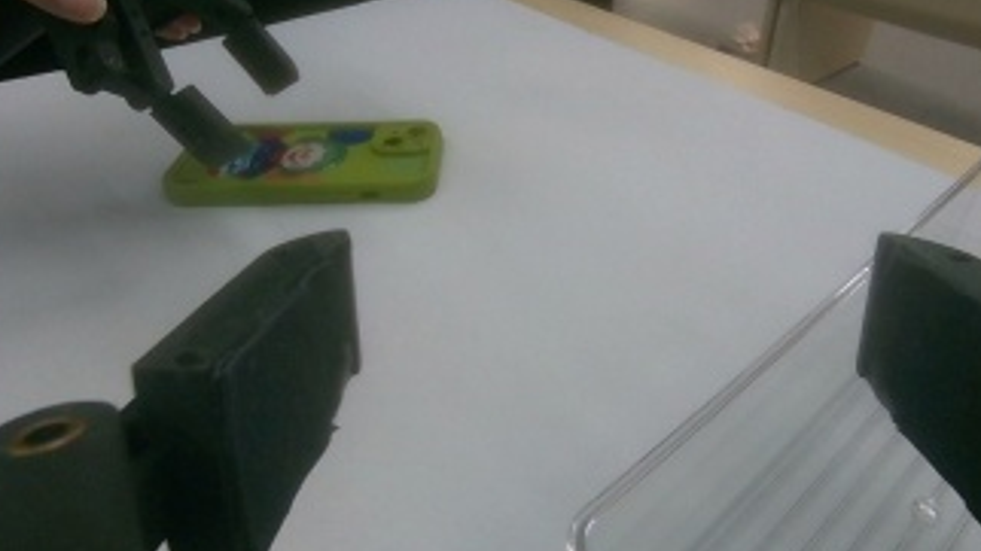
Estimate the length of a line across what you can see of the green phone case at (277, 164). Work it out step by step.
Physical span ≈ 15.4 cm
Edge pixels: (168, 169), (439, 159)
Span in the image = √((439 − 168)² + (169 − 159)²) = 271 px
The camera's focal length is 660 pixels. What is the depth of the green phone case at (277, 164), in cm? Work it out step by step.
Distance from the camera = focal length × physical span ÷ span in the image = 660 × 15.4 ÷ 271 = 37.5 cm
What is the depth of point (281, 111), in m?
0.456
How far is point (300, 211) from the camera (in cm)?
36.3
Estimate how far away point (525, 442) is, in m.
0.246
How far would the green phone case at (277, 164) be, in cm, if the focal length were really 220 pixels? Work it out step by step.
Distance from the camera = focal length × physical span ÷ span in the image = 220 × 15.4 ÷ 271 = 12.5 cm
